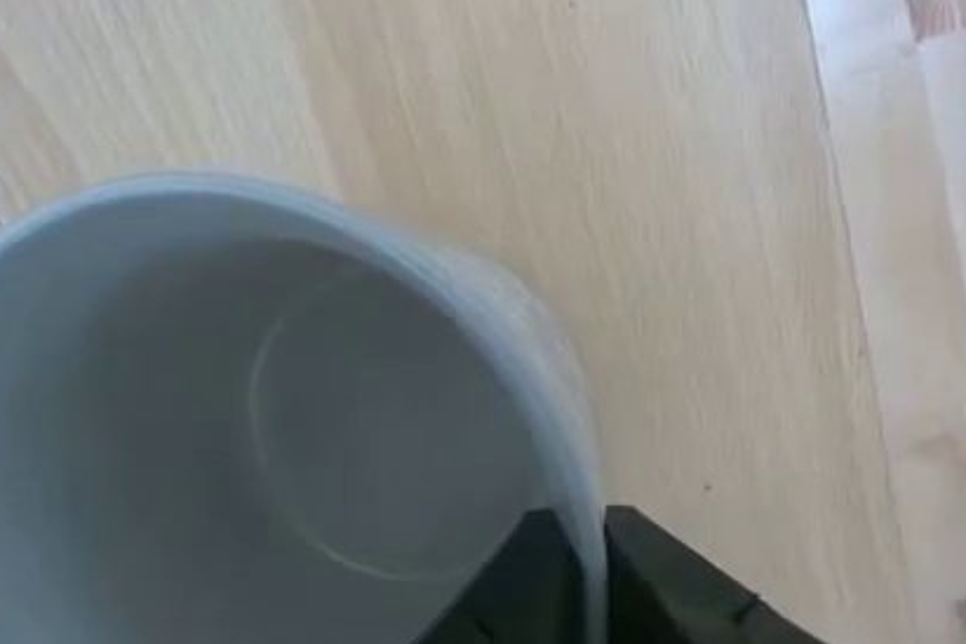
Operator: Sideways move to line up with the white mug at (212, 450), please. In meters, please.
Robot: It comes to 0.071 m to the left.
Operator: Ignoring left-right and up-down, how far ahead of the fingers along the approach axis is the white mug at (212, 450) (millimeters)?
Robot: 54 mm from the fingertips.
